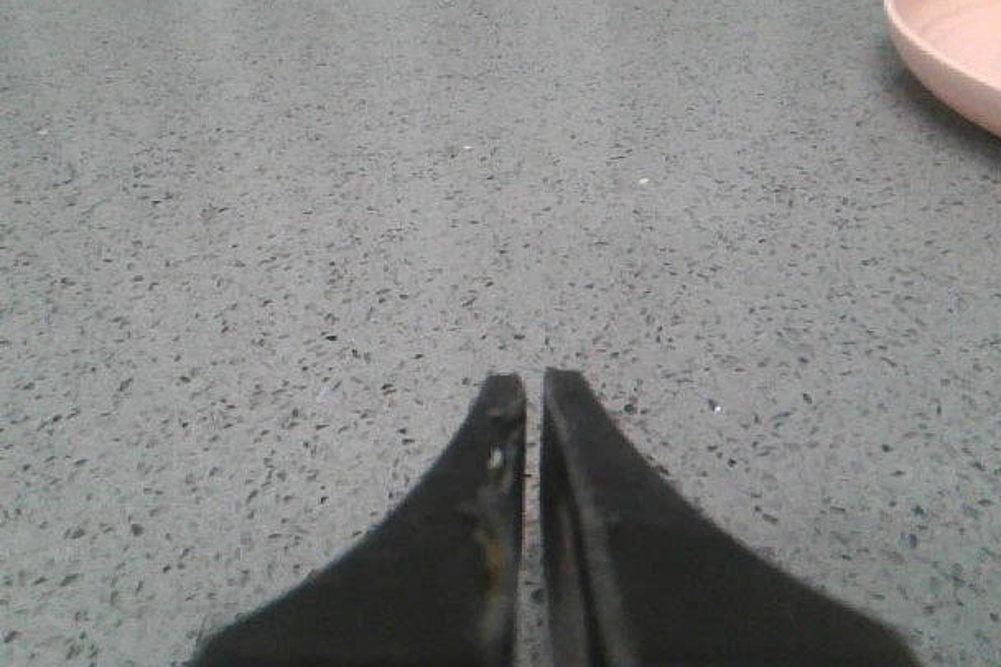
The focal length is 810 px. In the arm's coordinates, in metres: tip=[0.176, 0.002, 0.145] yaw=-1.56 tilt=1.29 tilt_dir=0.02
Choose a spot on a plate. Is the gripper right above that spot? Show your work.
Plate: pixel (967, 9)
Going straight down, the gripper lands at: (521, 621)
Offset right in the image ≈ 0.187 m
Offset up in the image ≈ 0.263 m
Image right, in the arm's axes = (cos(yaw), sin(yaw)) = (cos(-1.56), sin(-1.56)) = (0.011, -1.000)
Image up, in the arm's axes = (-sin(yaw), cos(yaw)) = (1.000, 0.011)
Move = offset right * image right + offset up * image up = 0.187 * (0.011, -1.000) + 0.263 * (1.000, 0.011) = (0.265, -0.184) m
Target = tip + move = (0.176, 0.002) + (0.265, -0.184) = (0.441, -0.182) m
Length of the move = sqrt(0.265^2 + (-0.184)^2) = 0.323 m
Lined up (within 0.02 m)? 0.323 >= 0.02, so no
